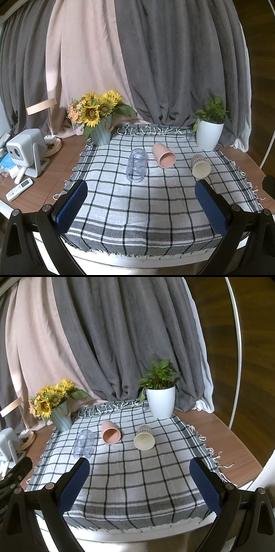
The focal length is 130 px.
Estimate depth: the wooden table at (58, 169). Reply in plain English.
From where the picture was taken, the wooden table at (58, 169) is about 501 millimeters away.
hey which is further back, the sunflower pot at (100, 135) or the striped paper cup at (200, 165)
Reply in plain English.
Comparing the sunflower pot at (100, 135) with the striped paper cup at (200, 165), the object at greater depth is the sunflower pot.
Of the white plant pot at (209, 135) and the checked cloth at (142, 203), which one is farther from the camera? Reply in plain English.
Of the two, the checked cloth at (142, 203) and the white plant pot at (209, 135), the farther is the white plant pot.
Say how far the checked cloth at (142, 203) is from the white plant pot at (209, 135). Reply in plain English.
The direct distance between the checked cloth at (142, 203) and the white plant pot at (209, 135) works out to 434 millimeters.
